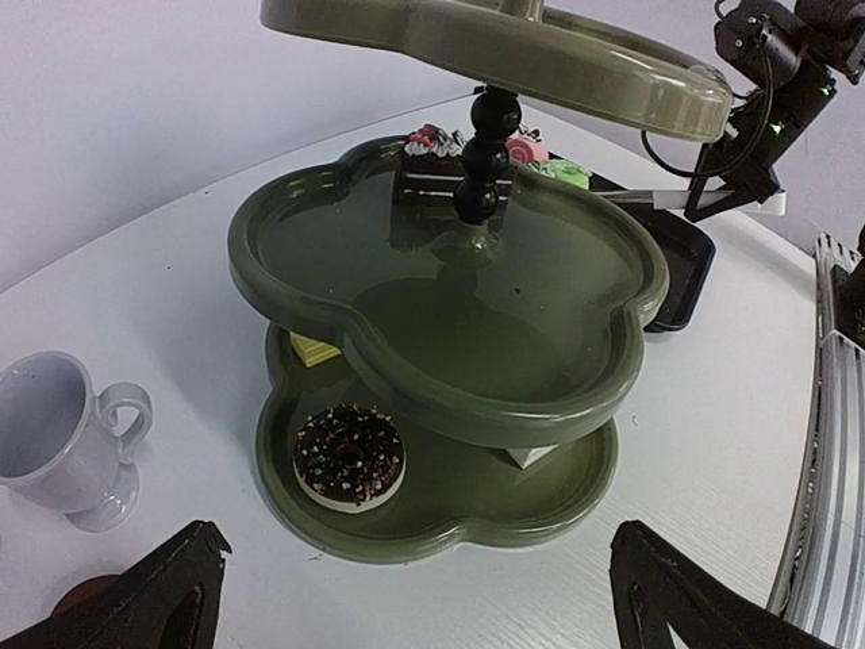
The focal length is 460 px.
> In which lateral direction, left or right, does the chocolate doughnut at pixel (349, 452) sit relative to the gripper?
left
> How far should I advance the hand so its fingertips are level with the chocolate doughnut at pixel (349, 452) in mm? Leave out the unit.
142
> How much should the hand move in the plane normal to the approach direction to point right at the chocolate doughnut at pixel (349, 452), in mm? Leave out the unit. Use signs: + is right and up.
[-42, -97]
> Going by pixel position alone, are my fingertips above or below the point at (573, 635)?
above
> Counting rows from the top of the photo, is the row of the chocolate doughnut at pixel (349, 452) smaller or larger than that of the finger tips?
smaller
